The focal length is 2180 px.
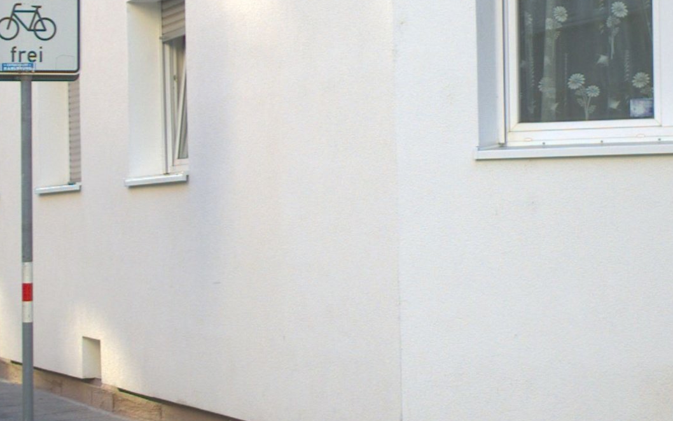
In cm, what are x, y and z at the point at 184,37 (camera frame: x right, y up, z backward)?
(-113, 128, -1618)

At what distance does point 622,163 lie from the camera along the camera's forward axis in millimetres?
10520

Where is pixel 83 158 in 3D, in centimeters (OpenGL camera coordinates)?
(-223, 45, -1913)

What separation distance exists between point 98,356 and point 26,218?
3.06 meters

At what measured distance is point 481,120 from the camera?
35.8 ft

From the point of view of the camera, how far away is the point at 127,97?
16.7 m

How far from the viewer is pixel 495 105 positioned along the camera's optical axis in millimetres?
10895

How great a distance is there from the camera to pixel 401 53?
11.1 m

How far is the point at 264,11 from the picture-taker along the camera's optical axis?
1341 cm

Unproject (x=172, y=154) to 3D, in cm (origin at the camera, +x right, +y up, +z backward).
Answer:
(-122, 41, -1620)

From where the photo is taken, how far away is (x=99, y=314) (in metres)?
17.7

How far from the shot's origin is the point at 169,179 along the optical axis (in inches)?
637

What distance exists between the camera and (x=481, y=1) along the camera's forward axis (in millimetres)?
10903
